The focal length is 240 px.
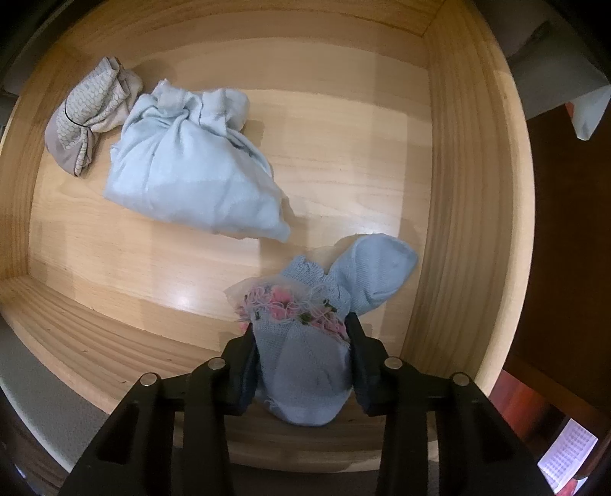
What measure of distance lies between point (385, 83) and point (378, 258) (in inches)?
3.89

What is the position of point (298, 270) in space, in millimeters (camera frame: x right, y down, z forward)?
(-2, 5, 100)

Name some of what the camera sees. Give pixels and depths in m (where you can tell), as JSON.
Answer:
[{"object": "knitted blue garment", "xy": [306, 366], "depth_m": 0.079}, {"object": "grey patterned underwear roll", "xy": [88, 130]}]

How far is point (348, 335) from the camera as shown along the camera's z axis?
0.292 feet

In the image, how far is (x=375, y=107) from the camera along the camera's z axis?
101 millimetres

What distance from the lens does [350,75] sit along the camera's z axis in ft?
0.324

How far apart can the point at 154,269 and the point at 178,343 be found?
44 mm

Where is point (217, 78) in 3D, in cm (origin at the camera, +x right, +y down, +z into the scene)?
(-4.8, -10.3, 9.9)

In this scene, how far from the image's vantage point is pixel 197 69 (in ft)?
0.321

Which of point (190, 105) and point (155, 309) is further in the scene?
point (155, 309)

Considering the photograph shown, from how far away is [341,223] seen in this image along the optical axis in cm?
10.9

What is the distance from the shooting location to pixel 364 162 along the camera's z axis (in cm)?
10.4

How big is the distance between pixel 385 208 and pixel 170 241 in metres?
0.110

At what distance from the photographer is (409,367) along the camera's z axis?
6.7 centimetres

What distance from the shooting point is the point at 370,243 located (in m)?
0.103
